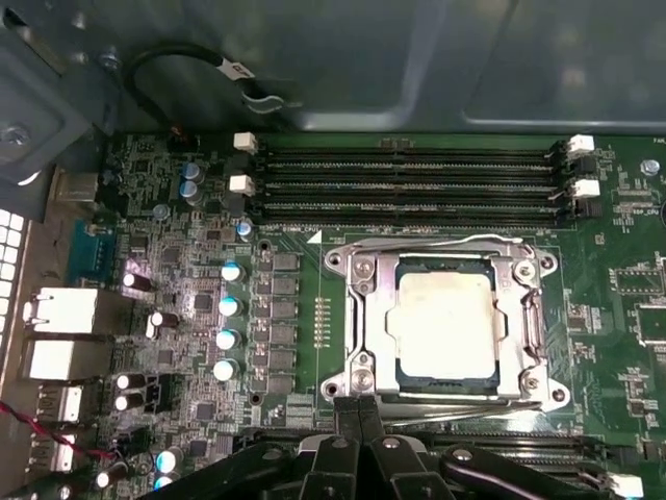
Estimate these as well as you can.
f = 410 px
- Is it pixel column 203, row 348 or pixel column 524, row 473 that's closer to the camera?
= pixel column 524, row 473
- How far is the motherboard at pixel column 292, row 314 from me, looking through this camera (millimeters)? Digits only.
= 175
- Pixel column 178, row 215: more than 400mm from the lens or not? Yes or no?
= no
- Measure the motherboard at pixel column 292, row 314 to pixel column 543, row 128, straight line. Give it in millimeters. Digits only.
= 144
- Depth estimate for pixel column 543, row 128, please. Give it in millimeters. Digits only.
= 192
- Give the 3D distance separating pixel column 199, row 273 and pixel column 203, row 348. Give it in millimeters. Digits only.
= 33
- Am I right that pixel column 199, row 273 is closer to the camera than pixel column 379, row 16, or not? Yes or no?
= no
